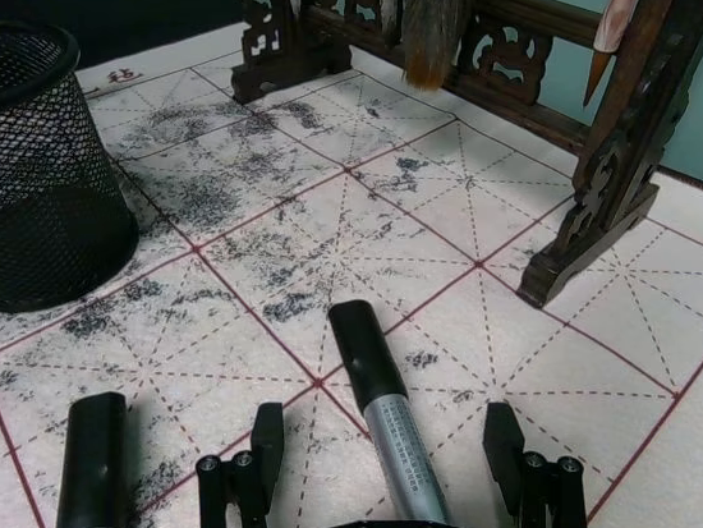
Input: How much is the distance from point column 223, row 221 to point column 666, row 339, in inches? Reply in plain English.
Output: Around 8.5in, point to point.
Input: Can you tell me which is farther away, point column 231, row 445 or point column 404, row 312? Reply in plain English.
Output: The farther one is point column 404, row 312.
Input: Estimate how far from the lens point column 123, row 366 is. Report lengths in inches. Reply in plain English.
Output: Roughly 8.1in.
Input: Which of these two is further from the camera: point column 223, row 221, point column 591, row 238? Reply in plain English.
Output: Point column 223, row 221 is the more distant one.
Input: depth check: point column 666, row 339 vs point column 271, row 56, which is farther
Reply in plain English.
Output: The farther one is point column 271, row 56.
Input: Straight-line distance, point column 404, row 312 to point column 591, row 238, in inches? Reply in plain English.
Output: Estimated: 3.6in.
